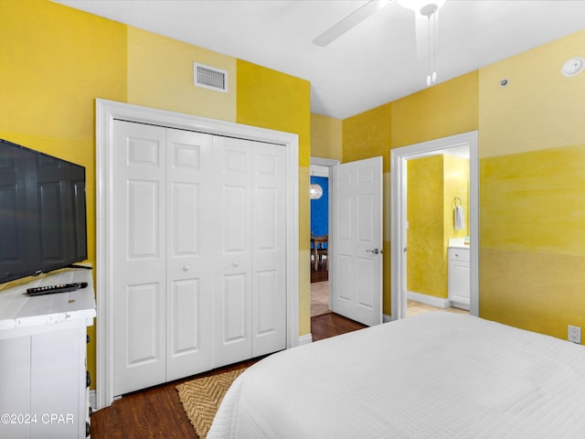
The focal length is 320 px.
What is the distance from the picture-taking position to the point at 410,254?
4.98 meters

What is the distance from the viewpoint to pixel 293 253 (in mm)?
3064

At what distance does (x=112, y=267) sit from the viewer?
7.29 feet

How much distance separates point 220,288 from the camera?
2.70m

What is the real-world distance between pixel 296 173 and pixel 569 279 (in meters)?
2.33

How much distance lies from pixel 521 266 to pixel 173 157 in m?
2.97

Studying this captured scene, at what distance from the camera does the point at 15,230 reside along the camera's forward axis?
1238 mm

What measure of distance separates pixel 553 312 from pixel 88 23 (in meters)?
3.99

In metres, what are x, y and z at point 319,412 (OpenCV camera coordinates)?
(0.09, 0.64, 1.04)

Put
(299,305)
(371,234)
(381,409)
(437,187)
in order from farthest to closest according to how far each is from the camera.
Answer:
(437,187) → (371,234) → (299,305) → (381,409)

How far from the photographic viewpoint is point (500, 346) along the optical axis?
1575mm

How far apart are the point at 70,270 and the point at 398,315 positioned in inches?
124

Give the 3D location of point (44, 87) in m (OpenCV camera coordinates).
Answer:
(-1.58, -0.84, 2.01)

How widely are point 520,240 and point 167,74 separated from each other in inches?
124

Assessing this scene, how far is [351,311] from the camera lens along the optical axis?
3.96 metres

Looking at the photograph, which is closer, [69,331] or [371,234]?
[69,331]

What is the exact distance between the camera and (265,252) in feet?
9.67

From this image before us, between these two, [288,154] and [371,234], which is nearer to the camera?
[288,154]

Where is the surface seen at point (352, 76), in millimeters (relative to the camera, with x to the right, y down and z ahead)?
(582, -1390, 3066)

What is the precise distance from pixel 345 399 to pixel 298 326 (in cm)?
205

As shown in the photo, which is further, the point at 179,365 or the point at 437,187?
the point at 437,187

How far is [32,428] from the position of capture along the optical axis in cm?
107

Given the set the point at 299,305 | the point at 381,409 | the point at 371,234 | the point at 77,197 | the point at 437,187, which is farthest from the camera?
the point at 437,187
